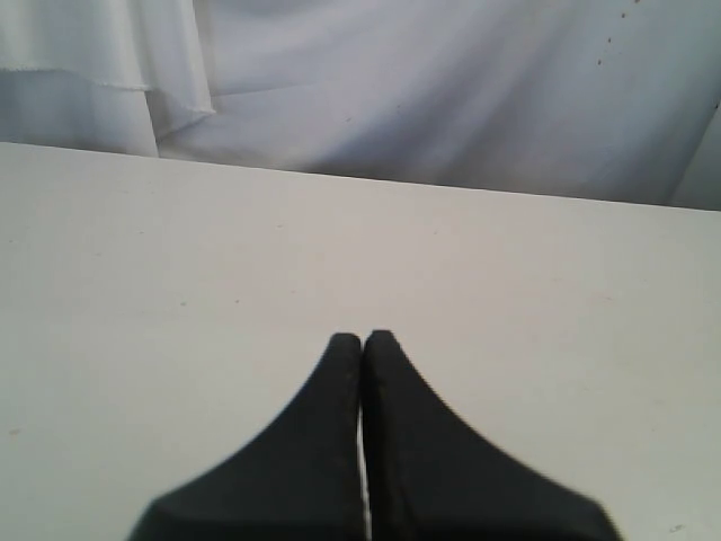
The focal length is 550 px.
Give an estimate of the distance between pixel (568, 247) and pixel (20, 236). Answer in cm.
approximately 53.6 centimetres
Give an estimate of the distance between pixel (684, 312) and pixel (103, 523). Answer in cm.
approximately 47.1 centimetres
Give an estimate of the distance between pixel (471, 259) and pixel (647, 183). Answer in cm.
approximately 49.2 centimetres
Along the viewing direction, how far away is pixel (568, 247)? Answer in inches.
approximately 22.7 inches
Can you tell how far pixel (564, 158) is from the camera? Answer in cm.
approximately 85.6 centimetres
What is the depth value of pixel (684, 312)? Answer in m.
approximately 0.490 metres
